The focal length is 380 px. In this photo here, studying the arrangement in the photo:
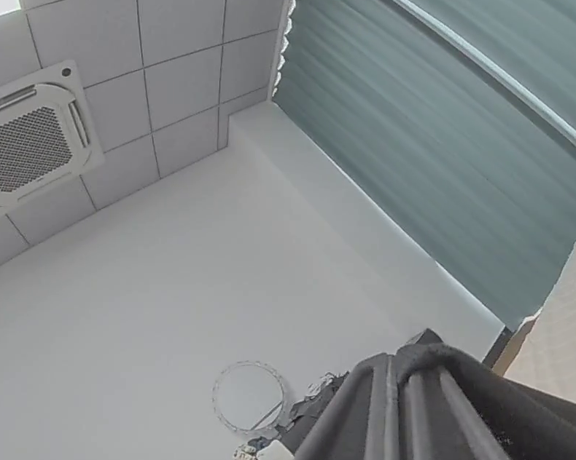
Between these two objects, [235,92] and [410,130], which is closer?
[410,130]

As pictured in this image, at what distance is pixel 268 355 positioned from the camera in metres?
2.712

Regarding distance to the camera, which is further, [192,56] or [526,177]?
[192,56]

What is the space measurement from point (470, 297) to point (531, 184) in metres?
1.191

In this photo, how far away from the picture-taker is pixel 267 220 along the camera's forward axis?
3.148 meters

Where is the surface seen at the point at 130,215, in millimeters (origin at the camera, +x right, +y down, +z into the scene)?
(-1303, -88, 3133)

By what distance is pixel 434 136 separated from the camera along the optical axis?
2.232 meters

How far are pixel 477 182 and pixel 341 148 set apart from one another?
122.1 cm

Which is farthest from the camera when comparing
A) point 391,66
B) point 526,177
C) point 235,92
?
point 235,92

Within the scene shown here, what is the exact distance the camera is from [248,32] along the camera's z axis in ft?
8.689

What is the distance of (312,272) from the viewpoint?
296.2cm

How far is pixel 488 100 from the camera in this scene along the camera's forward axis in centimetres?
178.6

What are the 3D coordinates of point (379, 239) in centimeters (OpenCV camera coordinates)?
(70.7, 8.8, 291.9)

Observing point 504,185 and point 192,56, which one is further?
point 192,56

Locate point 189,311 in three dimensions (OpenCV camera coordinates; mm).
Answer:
(-727, 594, 2831)

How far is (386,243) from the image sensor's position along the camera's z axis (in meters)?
2.911

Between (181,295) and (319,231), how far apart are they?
116.0 cm

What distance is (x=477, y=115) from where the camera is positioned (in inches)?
74.81

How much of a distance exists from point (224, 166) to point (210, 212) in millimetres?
469

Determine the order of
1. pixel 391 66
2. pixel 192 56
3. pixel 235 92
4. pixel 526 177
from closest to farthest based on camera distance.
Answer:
pixel 526 177 → pixel 391 66 → pixel 192 56 → pixel 235 92

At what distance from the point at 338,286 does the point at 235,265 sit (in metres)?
0.806

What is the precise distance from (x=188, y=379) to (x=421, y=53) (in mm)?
2623

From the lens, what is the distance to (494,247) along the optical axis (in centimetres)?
233.2
